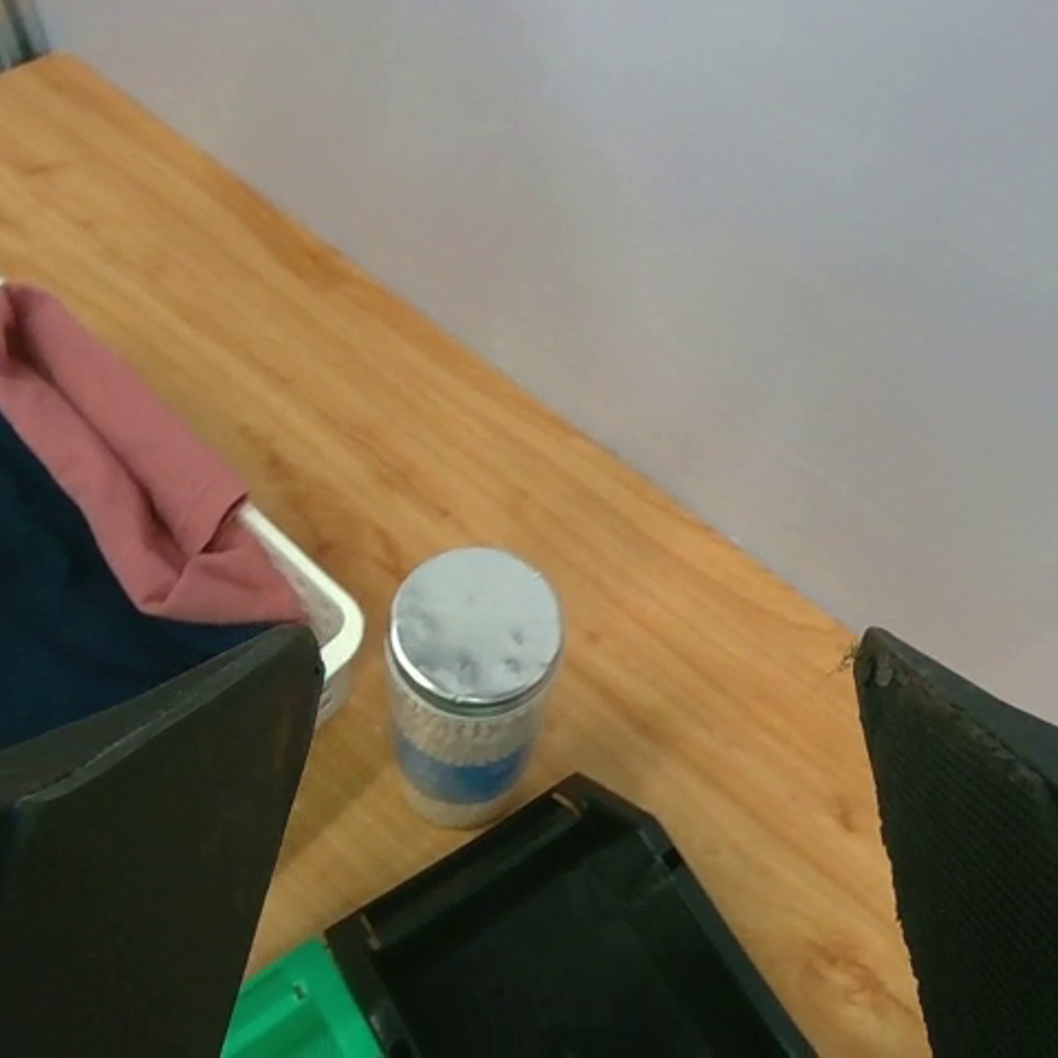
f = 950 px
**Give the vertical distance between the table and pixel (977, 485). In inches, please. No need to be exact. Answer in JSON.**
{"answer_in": 5}

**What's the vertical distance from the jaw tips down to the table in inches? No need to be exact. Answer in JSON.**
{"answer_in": 12}

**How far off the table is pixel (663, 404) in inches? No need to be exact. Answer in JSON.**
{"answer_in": 2}

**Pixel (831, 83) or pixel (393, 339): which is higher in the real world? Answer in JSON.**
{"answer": "pixel (831, 83)"}

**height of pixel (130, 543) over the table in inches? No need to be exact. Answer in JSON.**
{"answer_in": 3}

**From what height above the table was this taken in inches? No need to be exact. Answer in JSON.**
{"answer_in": 17}

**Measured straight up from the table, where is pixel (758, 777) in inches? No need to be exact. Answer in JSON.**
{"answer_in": 0}

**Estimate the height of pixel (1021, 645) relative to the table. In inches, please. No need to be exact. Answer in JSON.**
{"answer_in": 3}

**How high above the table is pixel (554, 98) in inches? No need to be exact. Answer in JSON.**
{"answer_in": 7}

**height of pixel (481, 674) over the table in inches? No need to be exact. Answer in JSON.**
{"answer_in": 6}

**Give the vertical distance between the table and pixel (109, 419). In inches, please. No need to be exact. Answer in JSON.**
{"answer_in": 3}

